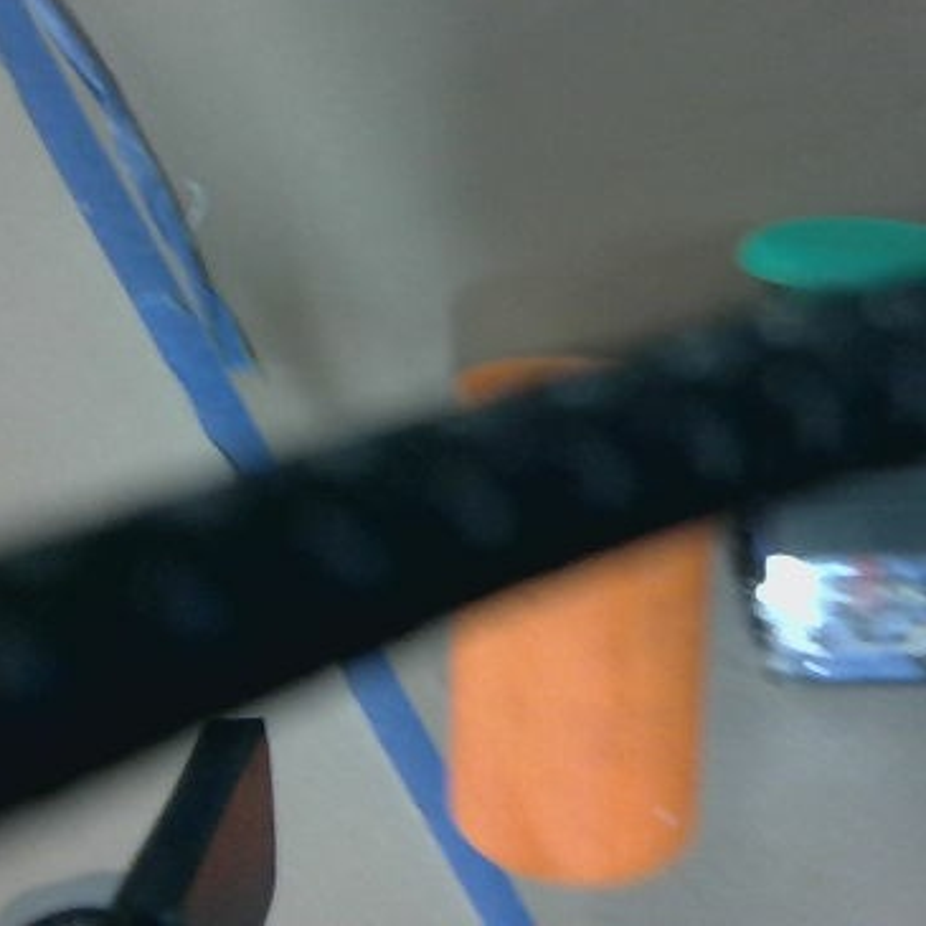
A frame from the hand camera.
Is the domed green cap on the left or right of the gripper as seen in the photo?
right

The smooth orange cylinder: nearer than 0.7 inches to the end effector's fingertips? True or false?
False

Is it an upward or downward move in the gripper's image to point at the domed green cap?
up

